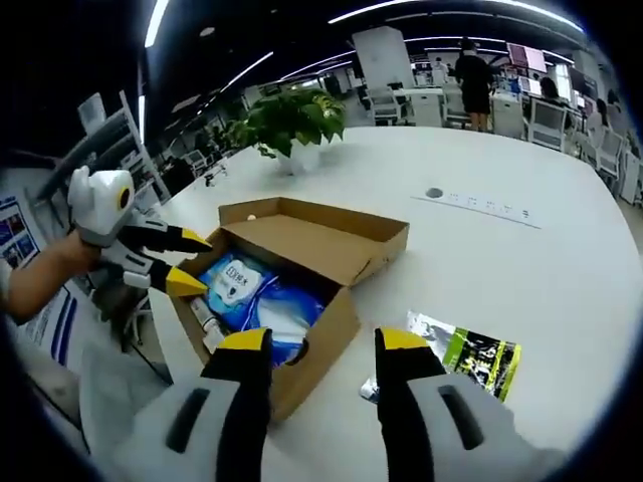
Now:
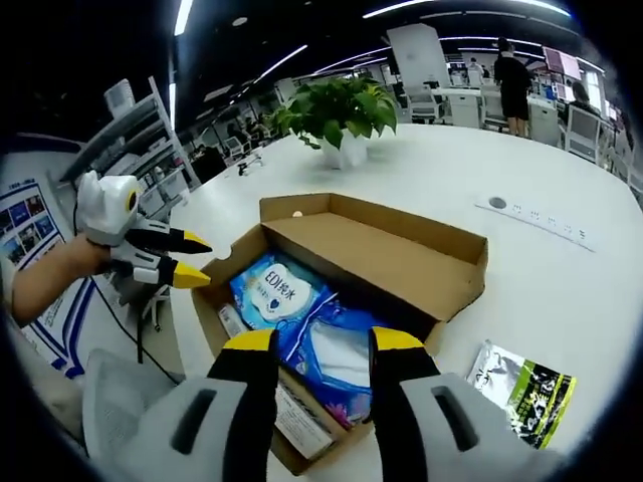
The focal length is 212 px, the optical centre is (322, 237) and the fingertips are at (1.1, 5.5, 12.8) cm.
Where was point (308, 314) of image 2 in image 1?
[255, 294]
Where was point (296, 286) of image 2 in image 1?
[249, 275]
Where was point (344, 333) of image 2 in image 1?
[282, 306]
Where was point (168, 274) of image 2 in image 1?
[160, 281]
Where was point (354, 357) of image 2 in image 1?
[291, 325]
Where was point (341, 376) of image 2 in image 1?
[280, 339]
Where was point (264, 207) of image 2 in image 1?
[222, 213]
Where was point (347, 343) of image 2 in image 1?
[286, 315]
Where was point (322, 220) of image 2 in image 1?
[272, 221]
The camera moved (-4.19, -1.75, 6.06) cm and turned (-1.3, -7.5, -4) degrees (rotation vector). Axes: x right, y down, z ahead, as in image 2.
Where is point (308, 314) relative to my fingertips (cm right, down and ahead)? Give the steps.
Same point in image 1: (255, 294)
Lens distortion: small
Without the rotation = (255, 294) rotated by (1.3, 7.5, 4) degrees = (281, 283)
Parallax in y = 283 - 314 = -31 px
Pixels from centre = 283 - 237 = 46 px
Depth = (focal length * move down - pixels from centre * move ahead) / parallax = (212 * (-1.75) - 46 * 6.06) / (-31) = (-371 - 278.76) / (-31) = -649.76 / (-31) = 21.0 cm
Right of the camera ~ -1.5 cm
Down from the camera ~ 8.0 cm
From the fingertips = (right, down, depth) - fingertips = (-1.5, 8.0, 21.0) - (1.1, 5.5, 12.8) = (-2.6, 2.5, 8.2) cm
Would closing now pinch that exact spot? no
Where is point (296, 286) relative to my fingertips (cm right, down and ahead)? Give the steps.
Same point in image 1: (249, 275)
Lens distortion: small
Without the rotation = (249, 275) rotated by (1.3, 7.5, 4) degrees = (277, 265)
Parallax in y = 265 - 286 = -21 px
Pixels from centre = 265 - 237 = 28 px
Depth = (focal length * move down - pixels from centre * move ahead) / parallax = (212 * (-1.75) - 28 * 6.06) / (-21) = (-371 - 169.68) / (-21) = -540.68 / (-21) = 25.7 cm
Right of the camera = (x - centre x) * depth / focal length = (296 - 322) * 25.7 / 212 = -3.2 cm
Down from the camera = (y - centre y) * depth / focal length = (286 - 237) * 25.7 / 212 = 5.9 cm
From the fingertips = (right, down, depth) - fingertips = (-3.2, 5.9, 25.7) - (1.1, 5.5, 12.8) = (-4.3, 0.4, 12.9) cm
Would closing now pinch that exact spot? no
